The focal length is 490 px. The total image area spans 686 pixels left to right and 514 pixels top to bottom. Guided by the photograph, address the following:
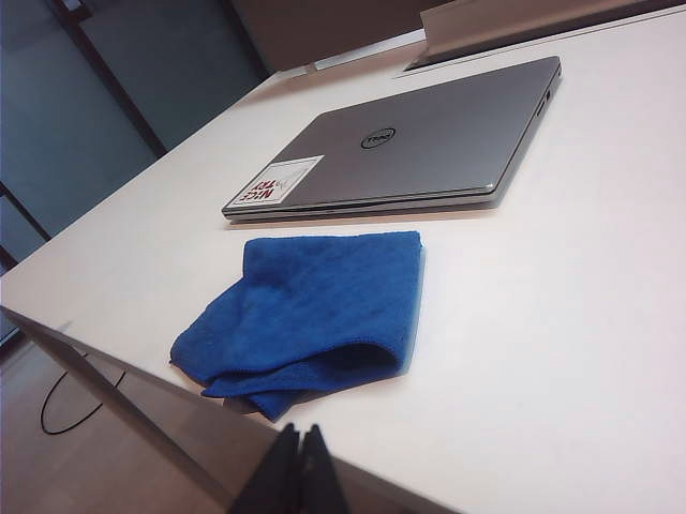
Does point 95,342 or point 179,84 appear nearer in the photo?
point 95,342

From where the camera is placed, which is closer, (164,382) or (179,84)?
(164,382)

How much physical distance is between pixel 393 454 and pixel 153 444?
90.6 centimetres

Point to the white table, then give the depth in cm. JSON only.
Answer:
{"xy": [557, 311], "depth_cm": 26.7}

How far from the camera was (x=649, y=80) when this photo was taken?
417 mm

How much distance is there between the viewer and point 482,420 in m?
0.235

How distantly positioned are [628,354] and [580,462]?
5.9cm

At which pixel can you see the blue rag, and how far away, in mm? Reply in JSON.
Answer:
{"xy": [316, 311], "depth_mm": 335}

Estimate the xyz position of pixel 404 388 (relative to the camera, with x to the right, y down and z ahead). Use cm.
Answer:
(3.1, 7.4, 27.0)

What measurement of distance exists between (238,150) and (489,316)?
2.029ft

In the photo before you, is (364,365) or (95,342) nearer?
(364,365)

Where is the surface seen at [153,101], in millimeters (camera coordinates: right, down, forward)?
(-1125, -889, 2822)

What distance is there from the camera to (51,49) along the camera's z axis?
241.0 cm

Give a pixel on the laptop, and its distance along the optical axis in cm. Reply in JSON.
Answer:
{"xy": [429, 145], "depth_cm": 45.4}

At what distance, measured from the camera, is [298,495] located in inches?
3.55

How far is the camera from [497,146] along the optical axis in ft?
1.306

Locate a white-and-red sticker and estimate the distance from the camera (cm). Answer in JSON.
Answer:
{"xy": [276, 182], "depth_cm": 54.8}

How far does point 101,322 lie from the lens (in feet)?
1.660

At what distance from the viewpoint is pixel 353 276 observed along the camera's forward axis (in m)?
0.349

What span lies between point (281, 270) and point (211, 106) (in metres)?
3.001

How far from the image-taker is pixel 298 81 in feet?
3.333
